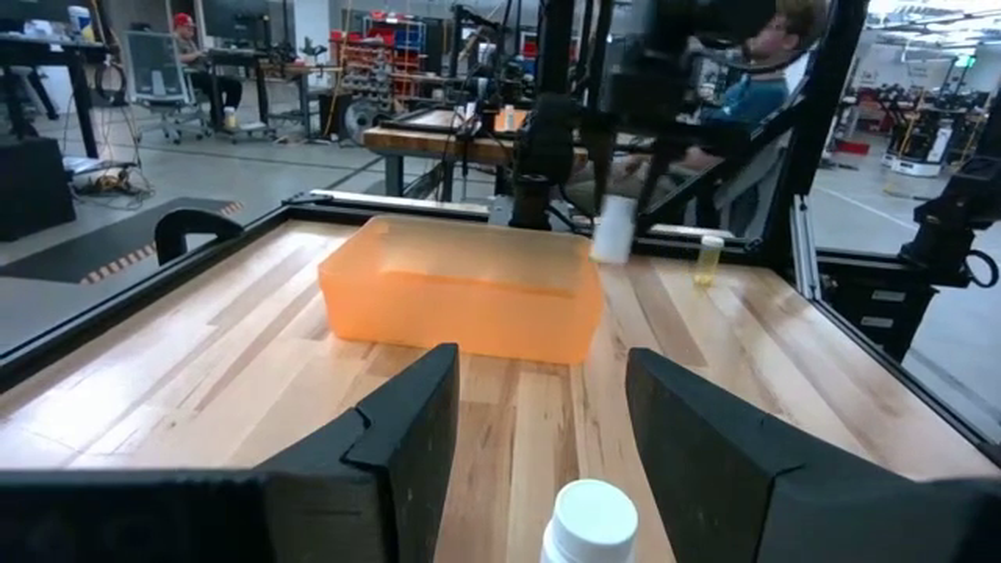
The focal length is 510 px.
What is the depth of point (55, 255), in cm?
255.8
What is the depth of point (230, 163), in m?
4.228
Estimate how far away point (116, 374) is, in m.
0.387
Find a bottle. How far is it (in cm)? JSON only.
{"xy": [588, 534], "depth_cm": 20.9}
